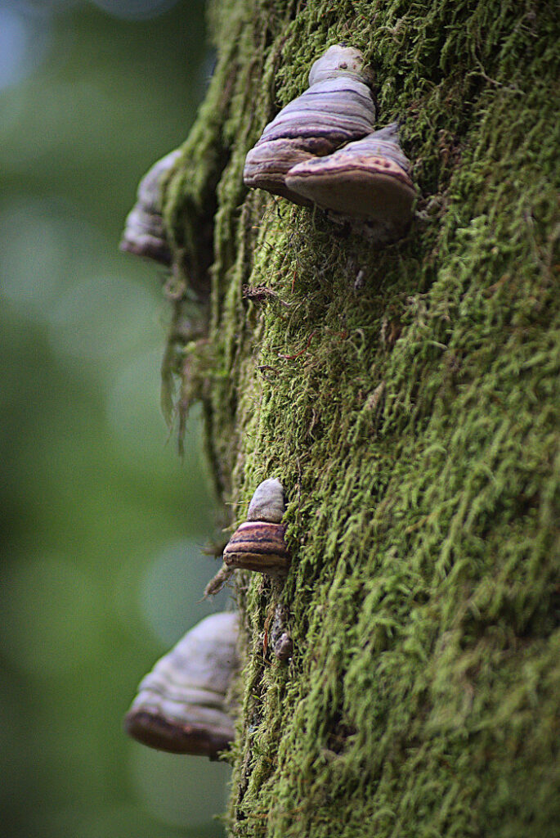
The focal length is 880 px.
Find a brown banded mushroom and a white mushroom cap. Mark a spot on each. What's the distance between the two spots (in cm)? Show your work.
Brown banded mushroom: at (313, 121), depth ≈ 82.5 cm
White mushroom cap: at (360, 181), depth ≈ 76.0 cm
Difference across the image ≈ 8.3 cm
Depth difference = 82.5 - 76.0 = 6.5 cm
Straight-line distance = √(difference across the image² + depth difference²) = √(8.3² + 6.5²) = 10.5 cm
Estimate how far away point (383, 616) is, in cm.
74.6
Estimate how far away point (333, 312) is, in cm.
89.3
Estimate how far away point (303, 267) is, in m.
0.932
